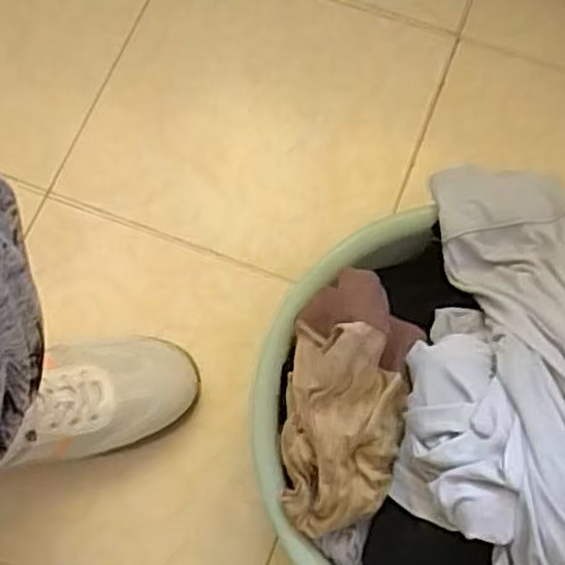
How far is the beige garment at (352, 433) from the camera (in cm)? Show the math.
Endpoints: (352, 322), (325, 538)
True size ≈ 13.5 cm
Size in the image = √((352 - 325)² + (538 - 322)²) = 218 px
Focal length ≈ 730 px
Depth = focal length × true size / size in the image = 730 × 13.5 / 218 = 45.2 cm
